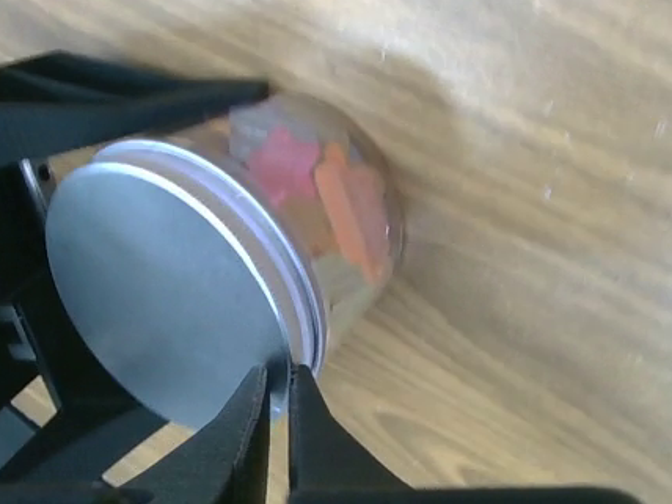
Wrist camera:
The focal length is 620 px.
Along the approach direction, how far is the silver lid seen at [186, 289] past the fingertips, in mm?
16 mm
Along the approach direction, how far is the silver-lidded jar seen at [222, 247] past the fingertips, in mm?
14 mm
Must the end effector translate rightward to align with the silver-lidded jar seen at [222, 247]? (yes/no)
no
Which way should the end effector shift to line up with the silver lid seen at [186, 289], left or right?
left
